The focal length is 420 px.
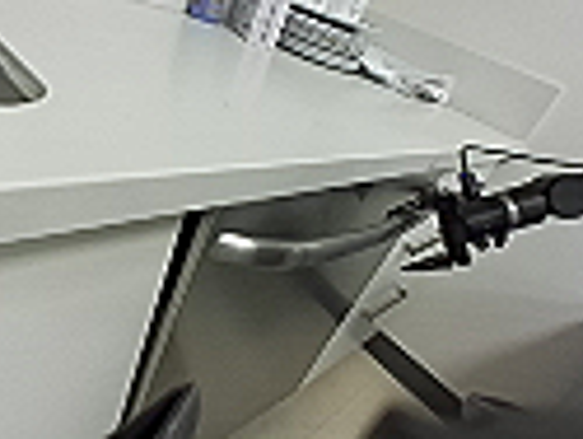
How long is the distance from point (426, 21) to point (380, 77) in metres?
0.335

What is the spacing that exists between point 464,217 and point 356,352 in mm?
1048

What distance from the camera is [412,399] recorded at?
150.7 cm

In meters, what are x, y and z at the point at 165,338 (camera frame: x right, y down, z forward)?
(-0.143, 0.136, 0.472)

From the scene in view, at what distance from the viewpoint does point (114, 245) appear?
345 mm

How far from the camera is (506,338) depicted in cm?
133.3

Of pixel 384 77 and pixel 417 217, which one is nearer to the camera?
pixel 417 217

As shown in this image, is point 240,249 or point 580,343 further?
point 580,343

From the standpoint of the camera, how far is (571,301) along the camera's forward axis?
1224mm

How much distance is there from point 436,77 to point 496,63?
0.154 metres

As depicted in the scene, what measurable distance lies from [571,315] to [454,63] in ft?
2.535

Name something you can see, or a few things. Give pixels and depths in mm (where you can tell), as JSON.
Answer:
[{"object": "dishwasher", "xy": [249, 338]}, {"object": "bar handle", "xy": [296, 245], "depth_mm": 470}]

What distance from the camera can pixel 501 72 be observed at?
1205 millimetres

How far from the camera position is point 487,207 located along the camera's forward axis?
0.667 meters

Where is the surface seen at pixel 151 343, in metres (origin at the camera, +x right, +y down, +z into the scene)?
(-0.162, 0.144, 0.479)

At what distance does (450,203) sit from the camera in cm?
68.3

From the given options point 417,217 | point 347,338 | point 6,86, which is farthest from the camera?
point 347,338

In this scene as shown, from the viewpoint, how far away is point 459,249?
667mm
